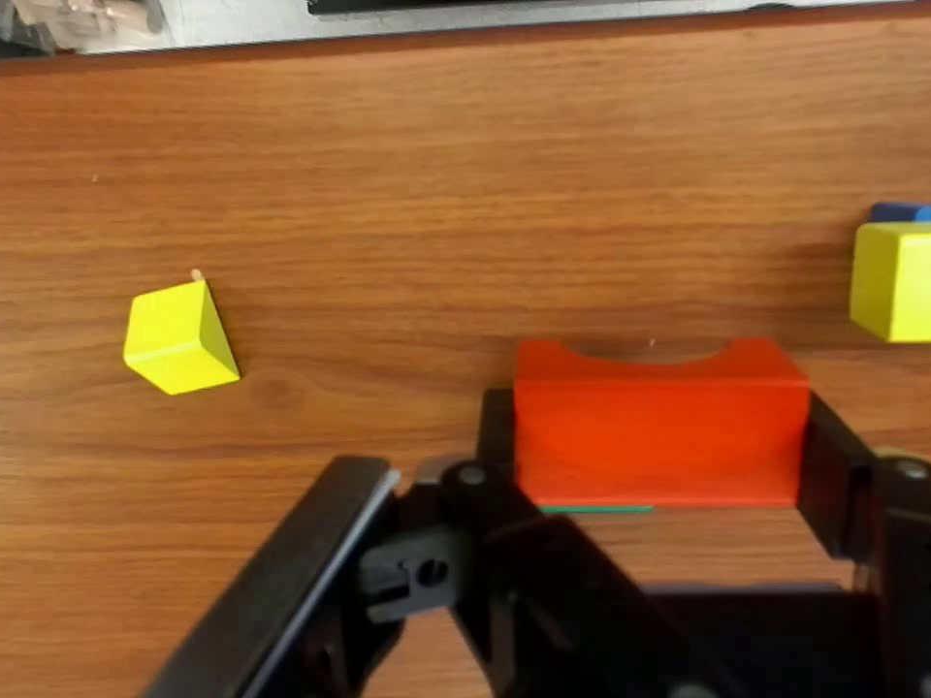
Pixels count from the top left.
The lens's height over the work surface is 253 millimeters.
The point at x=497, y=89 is 0 millimeters above the work surface.
